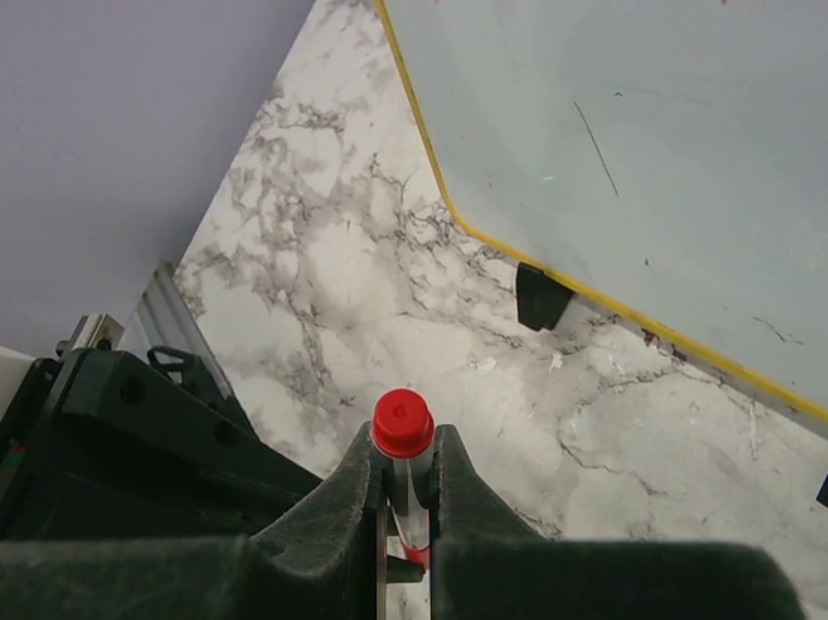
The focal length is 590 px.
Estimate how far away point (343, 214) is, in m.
0.44
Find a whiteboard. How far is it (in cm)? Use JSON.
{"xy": [700, 160], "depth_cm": 15.7}
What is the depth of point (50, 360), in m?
0.16
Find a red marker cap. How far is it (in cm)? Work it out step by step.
Location: (401, 432)
Edge pixels: (403, 389), (403, 457)
Size in pixels = 457 - 389 = 68 px
Real size: about 1.3 cm
Distance from the camera = focal length * real size / size in pixels = 590 * 1.3 / 68 = 11.3 cm
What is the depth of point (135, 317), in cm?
67.6
